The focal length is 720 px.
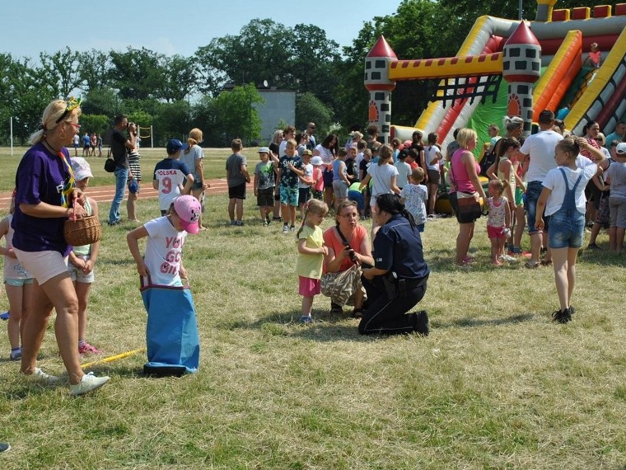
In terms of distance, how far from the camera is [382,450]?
4.29 m

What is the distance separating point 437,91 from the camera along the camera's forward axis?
62.1 feet

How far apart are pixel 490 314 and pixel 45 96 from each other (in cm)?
6921

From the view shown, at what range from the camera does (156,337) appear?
213 inches

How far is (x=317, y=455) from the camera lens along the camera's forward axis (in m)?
4.21

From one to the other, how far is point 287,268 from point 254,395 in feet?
15.1

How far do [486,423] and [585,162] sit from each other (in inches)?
172

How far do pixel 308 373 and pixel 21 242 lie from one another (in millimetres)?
2303

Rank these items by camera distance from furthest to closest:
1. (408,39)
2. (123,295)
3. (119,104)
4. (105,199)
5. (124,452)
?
(119,104) > (408,39) > (105,199) > (123,295) > (124,452)

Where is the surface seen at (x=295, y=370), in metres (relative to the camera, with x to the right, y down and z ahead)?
(-0.14, 1.06, 5.67)

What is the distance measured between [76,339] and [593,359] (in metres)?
4.07

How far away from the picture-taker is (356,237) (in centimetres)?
732

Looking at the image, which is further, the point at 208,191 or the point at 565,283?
the point at 208,191

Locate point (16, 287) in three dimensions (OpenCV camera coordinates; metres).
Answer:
(-2.37, 0.42, 5.75)

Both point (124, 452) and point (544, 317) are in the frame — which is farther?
point (544, 317)

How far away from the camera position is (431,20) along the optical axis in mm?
45722

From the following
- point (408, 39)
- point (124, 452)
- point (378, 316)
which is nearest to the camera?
point (124, 452)

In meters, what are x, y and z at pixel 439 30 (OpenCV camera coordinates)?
(7.50, -12.15, 43.07)

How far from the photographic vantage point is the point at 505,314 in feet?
24.5

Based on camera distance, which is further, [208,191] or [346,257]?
[208,191]

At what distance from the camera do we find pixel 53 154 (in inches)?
188

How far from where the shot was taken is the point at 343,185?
1412 centimetres

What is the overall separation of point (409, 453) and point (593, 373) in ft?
6.87
